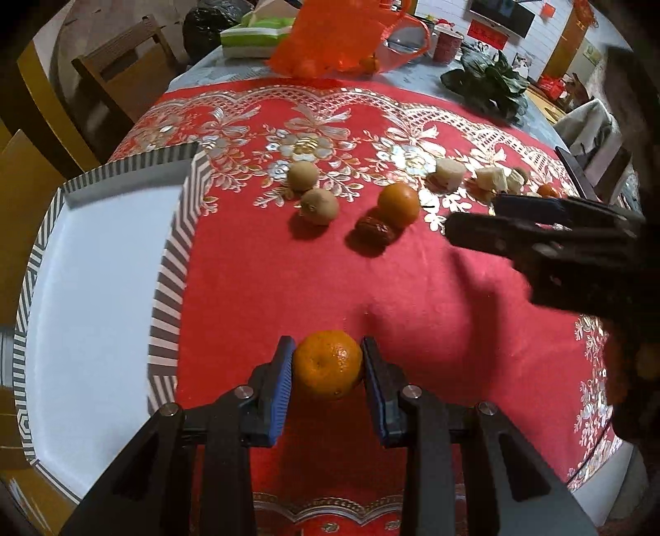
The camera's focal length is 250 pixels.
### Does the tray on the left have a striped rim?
Yes, it does.

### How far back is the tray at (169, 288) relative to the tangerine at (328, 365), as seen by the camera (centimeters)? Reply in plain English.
Roughly 4.0 centimeters.

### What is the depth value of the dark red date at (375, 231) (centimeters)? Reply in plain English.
Roughly 17.2 centimeters.

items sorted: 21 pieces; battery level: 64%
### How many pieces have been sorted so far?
21 pieces

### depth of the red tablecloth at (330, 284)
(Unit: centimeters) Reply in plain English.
The camera is 17.3 centimeters from the red tablecloth at (330, 284).

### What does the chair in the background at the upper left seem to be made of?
Wood

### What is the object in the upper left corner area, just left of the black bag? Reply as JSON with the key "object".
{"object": "wooden chair"}

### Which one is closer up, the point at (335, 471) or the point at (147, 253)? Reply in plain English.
The point at (335, 471).

